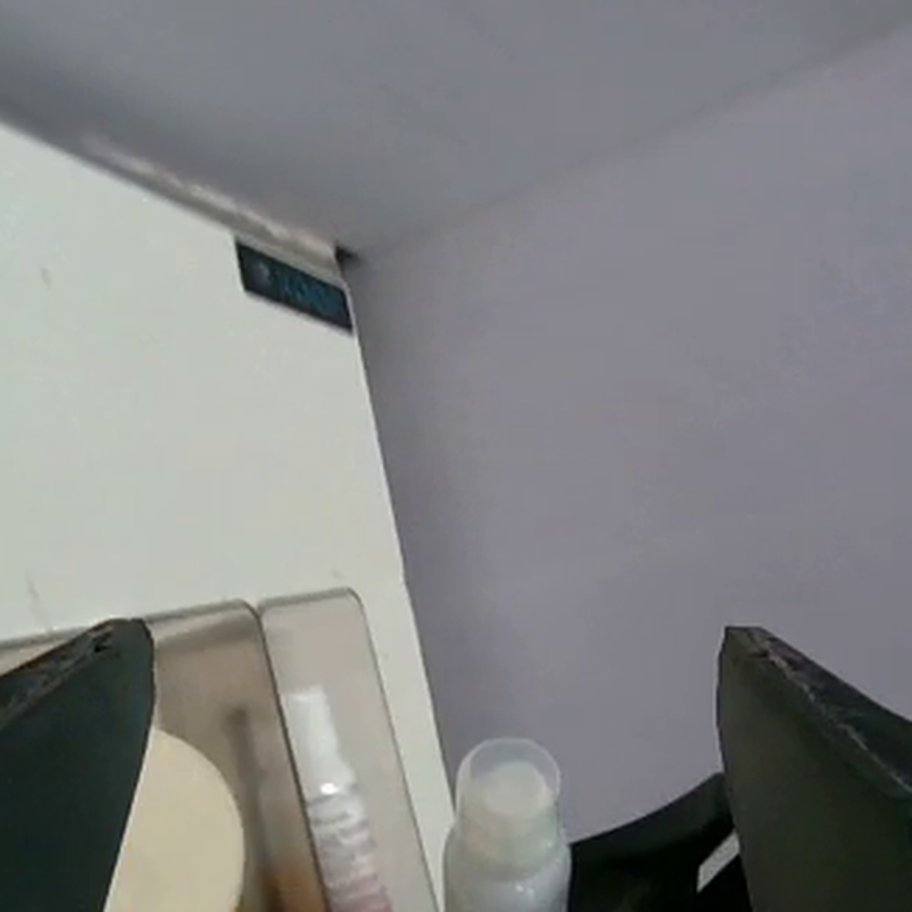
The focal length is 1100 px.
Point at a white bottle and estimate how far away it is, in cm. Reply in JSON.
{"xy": [504, 849], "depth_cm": 36.1}
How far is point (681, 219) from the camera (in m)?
0.66
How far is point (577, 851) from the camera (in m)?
0.41
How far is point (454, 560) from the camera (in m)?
0.71
